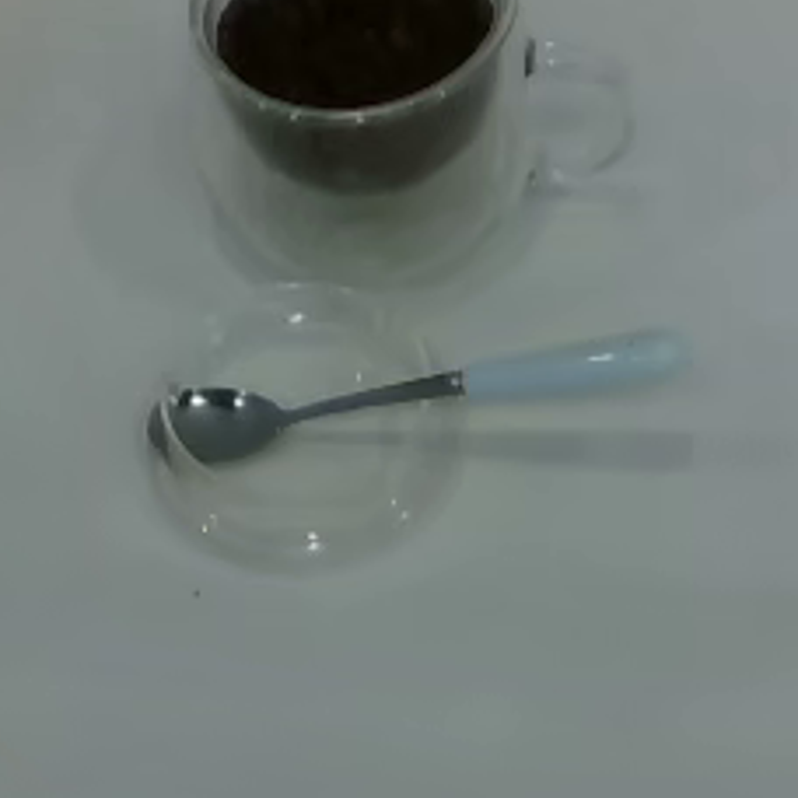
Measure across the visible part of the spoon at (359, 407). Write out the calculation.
Physical size: about 14.7 cm
Endpoints: (148, 434), (683, 366)
Apparent size = sqrt((683 - 148)^2 + (434 - 366)^2) = 539 px
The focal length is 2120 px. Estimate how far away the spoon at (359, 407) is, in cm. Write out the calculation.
Distance = focal length * physical size / apparent size = 2120 * 14.7 / 539 = 57.8 cm
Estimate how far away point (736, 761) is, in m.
0.520
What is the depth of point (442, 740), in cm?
52.9
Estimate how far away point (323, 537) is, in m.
0.564
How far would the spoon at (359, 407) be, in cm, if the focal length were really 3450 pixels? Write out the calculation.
Distance = focal length * physical size / apparent size = 3450 * 14.7 / 539 = 94.1 cm
